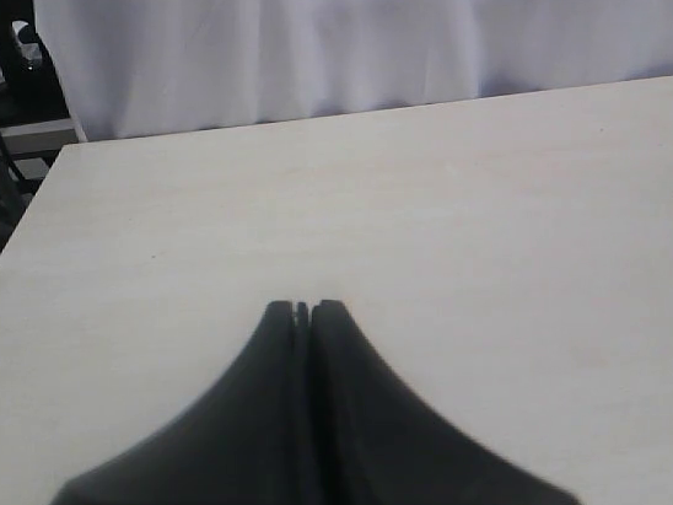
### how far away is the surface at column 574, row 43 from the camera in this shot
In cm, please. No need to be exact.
Approx. 68 cm

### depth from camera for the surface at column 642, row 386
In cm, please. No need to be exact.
Approx. 36 cm

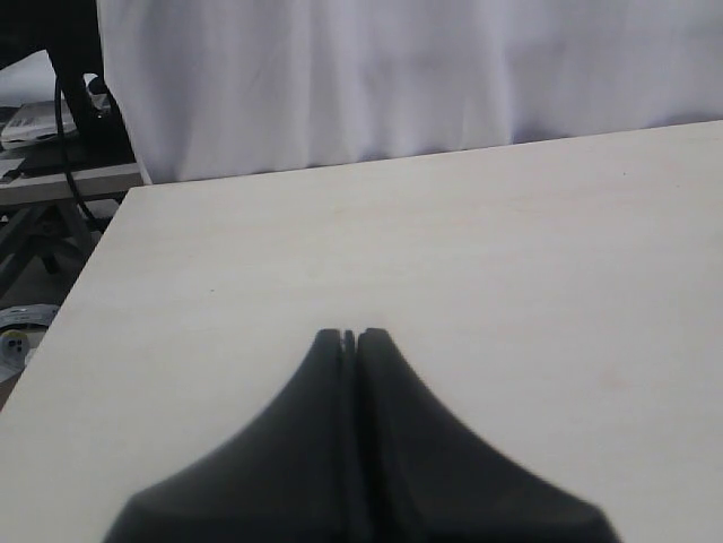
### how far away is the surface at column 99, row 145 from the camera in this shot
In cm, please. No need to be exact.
Approx. 97 cm

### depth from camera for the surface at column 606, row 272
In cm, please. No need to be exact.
Approx. 46 cm

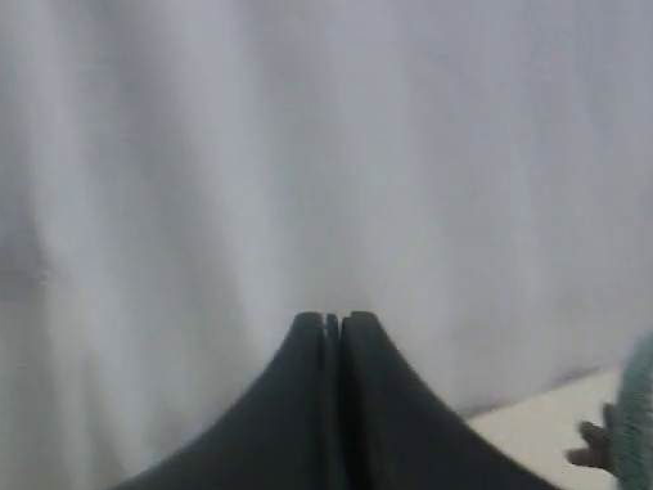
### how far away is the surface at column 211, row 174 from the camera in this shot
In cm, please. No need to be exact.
Approx. 67 cm

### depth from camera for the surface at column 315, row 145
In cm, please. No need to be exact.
Approx. 72 cm

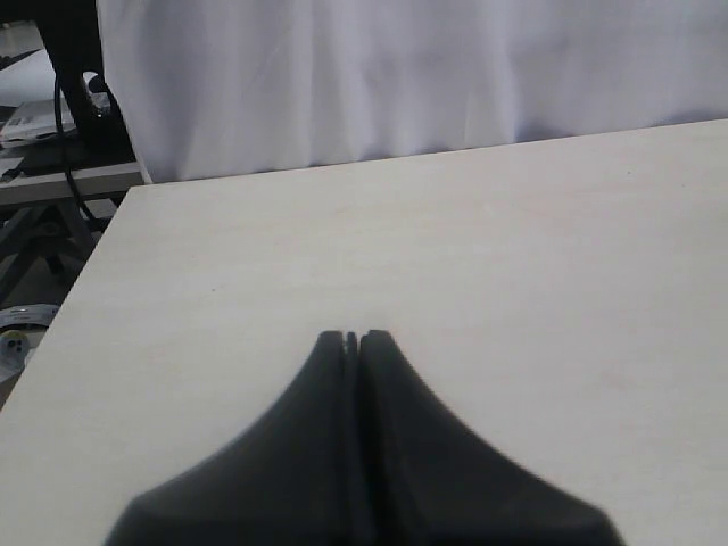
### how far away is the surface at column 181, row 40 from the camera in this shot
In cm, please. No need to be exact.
Approx. 61 cm

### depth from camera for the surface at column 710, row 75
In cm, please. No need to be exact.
Approx. 69 cm

